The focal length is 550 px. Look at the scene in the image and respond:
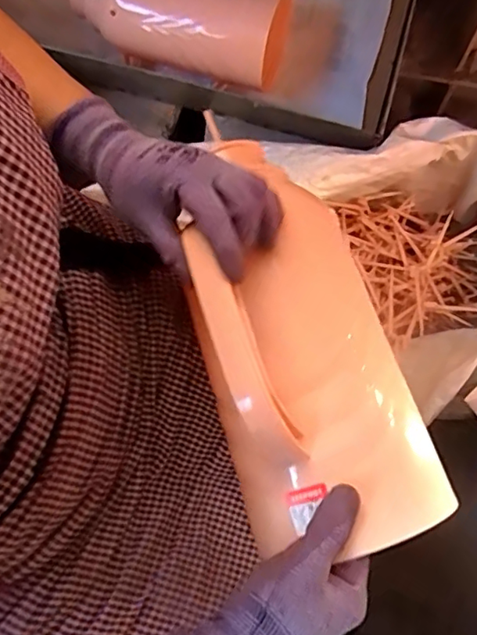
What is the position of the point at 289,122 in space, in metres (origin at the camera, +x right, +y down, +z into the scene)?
(0.070, -0.268, 0.745)

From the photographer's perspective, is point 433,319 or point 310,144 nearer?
point 310,144

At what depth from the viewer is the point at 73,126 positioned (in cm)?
38.0

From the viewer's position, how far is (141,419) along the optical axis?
49.2 cm

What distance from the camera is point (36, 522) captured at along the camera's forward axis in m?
0.40

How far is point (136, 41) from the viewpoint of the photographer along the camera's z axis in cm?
75.5

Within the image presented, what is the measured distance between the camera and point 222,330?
1.216 feet

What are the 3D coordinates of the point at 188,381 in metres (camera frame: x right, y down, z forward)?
(-0.046, 0.059, 0.515)

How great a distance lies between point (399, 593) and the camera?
0.91 m

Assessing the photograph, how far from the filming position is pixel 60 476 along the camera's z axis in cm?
40.0

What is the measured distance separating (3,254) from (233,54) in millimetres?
569

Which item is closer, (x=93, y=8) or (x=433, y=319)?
(x=93, y=8)

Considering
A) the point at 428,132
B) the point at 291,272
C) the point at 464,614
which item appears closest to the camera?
the point at 291,272

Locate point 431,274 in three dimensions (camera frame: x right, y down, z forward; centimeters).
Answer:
(29.0, -6.5, 81.9)

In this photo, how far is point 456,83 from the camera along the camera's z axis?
0.84 meters

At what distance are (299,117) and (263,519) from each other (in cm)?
53.5

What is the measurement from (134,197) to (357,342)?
20.9 cm

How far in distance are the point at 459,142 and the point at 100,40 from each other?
1.701ft

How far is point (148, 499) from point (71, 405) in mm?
157

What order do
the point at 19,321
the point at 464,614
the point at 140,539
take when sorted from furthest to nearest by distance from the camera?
1. the point at 464,614
2. the point at 140,539
3. the point at 19,321

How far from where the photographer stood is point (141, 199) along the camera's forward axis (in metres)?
0.38

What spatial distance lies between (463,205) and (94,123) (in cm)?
60.4

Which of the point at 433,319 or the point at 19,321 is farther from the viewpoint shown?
the point at 433,319
